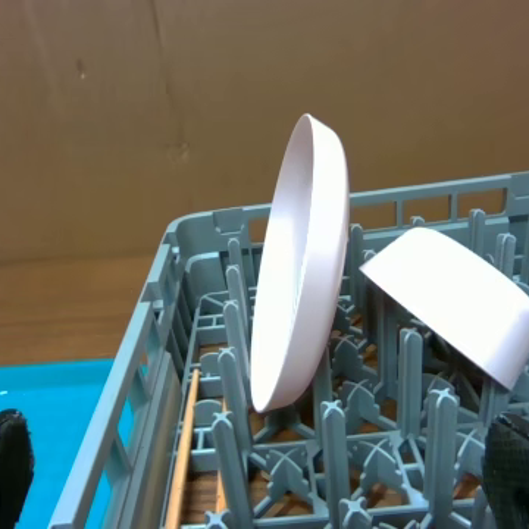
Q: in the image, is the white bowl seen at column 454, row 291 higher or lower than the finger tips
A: higher
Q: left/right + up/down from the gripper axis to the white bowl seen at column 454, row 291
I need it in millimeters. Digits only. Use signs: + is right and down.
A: 107, 51
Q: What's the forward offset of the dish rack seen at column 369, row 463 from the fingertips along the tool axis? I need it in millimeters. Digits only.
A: 126
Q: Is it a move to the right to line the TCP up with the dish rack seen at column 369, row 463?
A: yes
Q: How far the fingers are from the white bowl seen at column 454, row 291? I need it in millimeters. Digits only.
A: 197
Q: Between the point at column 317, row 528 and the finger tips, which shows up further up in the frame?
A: the finger tips
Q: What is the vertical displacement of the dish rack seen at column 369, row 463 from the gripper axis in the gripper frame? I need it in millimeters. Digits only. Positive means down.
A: 144
